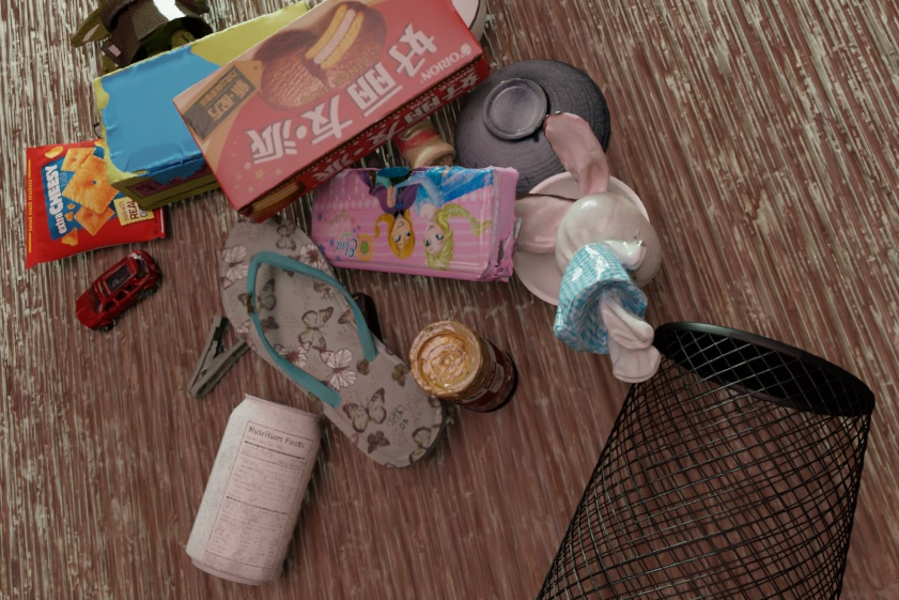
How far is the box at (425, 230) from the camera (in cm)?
78.4
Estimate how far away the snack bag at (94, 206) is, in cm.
96.4
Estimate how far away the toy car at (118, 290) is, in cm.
92.7
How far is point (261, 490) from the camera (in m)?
0.753
